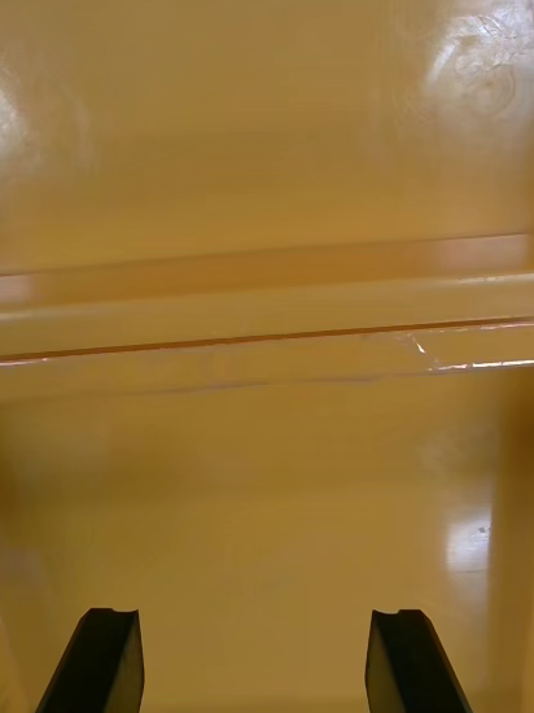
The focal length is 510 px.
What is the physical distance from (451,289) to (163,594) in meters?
0.224

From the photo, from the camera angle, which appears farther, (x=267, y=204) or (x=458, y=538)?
(x=458, y=538)

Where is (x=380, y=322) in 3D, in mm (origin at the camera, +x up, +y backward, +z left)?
(11, -167, -37)

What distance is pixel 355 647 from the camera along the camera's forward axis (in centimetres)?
29.1

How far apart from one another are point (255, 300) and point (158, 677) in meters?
0.257

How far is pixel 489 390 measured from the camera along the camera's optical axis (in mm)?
244

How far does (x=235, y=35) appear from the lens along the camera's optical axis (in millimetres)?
198

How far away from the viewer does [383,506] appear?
0.862 ft

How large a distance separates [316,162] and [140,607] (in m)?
0.249

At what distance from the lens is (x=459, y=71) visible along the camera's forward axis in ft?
0.668

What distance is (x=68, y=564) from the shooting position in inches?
10.70

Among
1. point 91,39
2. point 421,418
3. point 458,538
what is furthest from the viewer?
point 458,538

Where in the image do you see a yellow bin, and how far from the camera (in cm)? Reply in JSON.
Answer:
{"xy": [270, 158], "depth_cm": 21.2}

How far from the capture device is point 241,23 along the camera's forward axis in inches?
7.76

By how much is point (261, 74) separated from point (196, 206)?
0.185ft

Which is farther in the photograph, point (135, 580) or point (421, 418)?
point (135, 580)

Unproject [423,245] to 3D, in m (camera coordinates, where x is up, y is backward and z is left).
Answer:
(0.046, -0.217, -0.065)

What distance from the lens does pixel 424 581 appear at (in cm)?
27.8
